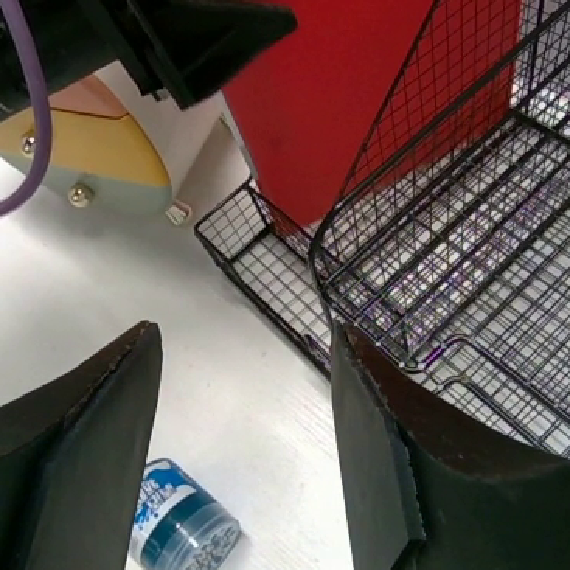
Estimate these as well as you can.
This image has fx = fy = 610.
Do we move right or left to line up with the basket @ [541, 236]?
Right
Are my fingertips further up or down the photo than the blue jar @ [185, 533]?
Up
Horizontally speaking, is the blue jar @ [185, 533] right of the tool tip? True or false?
False
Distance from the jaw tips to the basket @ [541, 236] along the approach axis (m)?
Approximately 0.261m
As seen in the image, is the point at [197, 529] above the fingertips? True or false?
False
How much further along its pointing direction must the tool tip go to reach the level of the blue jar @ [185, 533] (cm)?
Approximately 3.6cm
